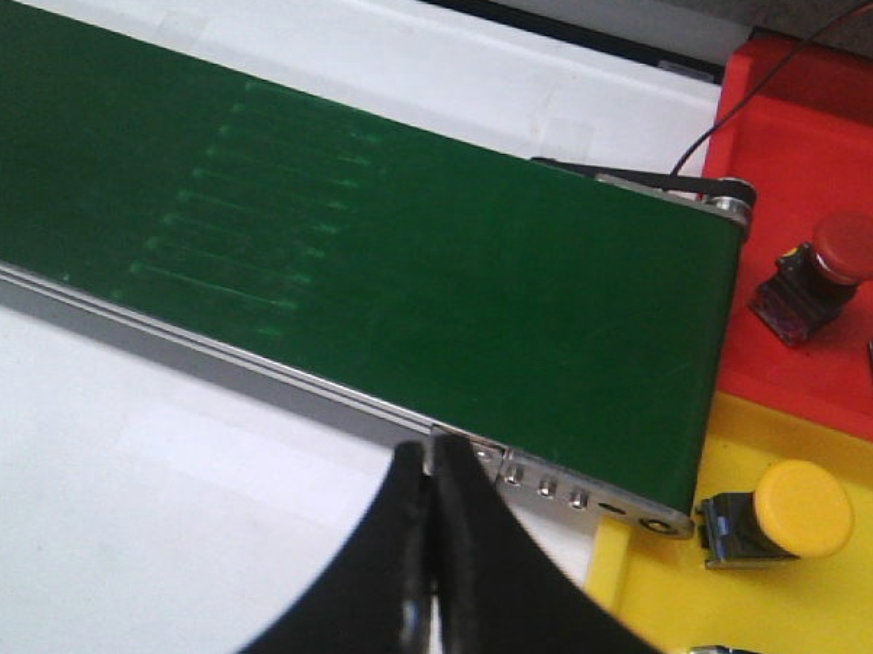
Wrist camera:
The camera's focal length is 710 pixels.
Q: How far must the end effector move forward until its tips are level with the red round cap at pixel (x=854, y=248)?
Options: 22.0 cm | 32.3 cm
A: 22.0 cm
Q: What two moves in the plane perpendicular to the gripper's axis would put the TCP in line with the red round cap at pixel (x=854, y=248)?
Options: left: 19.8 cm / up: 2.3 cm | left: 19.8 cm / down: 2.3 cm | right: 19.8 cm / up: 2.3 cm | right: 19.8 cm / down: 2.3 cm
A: right: 19.8 cm / down: 2.3 cm
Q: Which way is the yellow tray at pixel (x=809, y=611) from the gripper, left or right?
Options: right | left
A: right
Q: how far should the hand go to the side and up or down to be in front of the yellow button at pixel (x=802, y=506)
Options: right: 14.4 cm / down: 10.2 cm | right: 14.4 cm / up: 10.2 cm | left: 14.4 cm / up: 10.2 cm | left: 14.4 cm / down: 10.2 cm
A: right: 14.4 cm / down: 10.2 cm
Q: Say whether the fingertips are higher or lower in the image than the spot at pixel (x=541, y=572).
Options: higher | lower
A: higher
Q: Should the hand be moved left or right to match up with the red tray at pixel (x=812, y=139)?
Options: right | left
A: right
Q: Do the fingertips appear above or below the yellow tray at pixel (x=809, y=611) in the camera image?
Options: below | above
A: above
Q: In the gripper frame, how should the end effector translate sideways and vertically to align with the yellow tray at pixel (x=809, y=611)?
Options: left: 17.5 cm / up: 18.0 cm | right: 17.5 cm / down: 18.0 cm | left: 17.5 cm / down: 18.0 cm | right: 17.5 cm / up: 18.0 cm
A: right: 17.5 cm / down: 18.0 cm
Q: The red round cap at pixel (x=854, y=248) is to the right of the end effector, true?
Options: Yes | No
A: Yes
